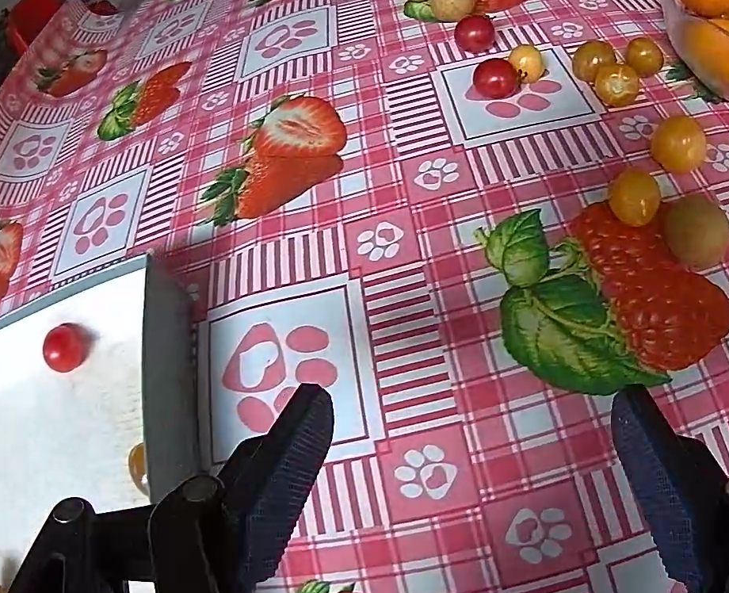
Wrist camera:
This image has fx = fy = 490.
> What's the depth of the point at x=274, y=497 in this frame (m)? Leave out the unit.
0.085
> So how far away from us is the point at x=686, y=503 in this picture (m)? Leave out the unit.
0.063
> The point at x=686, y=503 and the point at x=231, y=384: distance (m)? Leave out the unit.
0.161
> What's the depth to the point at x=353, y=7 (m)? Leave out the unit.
0.312
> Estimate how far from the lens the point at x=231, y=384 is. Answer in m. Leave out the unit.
0.186
